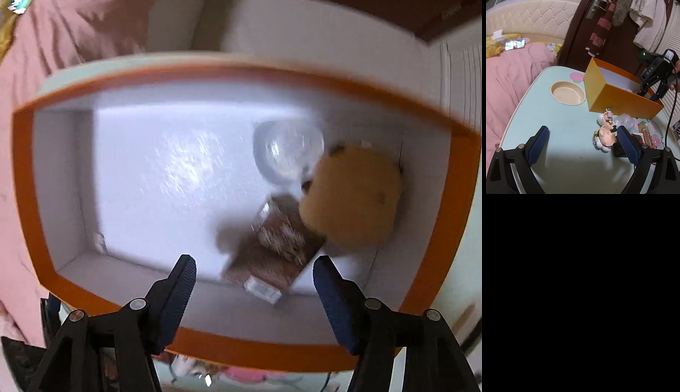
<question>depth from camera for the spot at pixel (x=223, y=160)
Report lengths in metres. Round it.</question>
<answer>approx. 0.13 m</answer>
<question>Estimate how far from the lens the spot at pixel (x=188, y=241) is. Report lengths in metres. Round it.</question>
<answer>approx. 0.14 m</answer>
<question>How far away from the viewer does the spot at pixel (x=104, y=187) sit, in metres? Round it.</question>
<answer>approx. 0.15 m</answer>
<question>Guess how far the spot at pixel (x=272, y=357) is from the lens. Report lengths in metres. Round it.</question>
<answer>approx. 0.10 m</answer>
